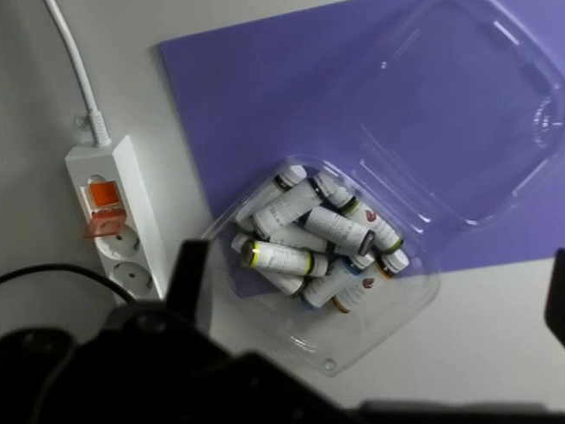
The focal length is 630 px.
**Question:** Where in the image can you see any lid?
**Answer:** (460, 115)

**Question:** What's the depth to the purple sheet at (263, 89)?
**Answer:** 20.7 in

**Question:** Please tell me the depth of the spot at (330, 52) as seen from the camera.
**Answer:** 19.9 in

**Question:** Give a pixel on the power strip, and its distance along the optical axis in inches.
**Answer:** (141, 225), 22.2 in

